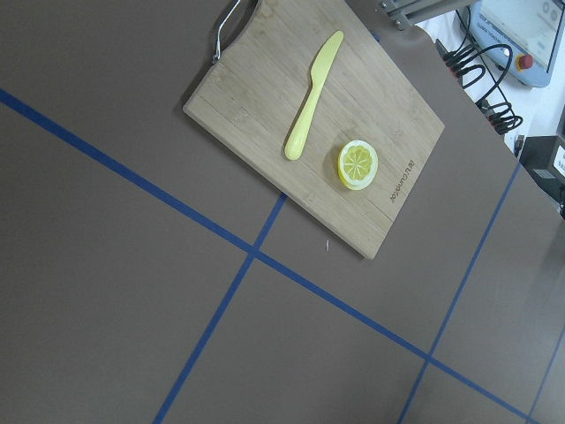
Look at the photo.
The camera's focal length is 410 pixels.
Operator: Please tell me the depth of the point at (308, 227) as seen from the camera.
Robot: roughly 54.4 cm
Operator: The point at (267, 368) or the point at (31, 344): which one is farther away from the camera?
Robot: the point at (267, 368)
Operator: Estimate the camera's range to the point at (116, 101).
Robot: roughly 41.0 cm
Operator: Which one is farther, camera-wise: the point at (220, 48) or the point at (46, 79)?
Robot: the point at (220, 48)
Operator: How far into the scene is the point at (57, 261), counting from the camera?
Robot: roughly 39.9 cm
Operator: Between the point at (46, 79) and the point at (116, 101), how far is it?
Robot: roughly 6.3 cm
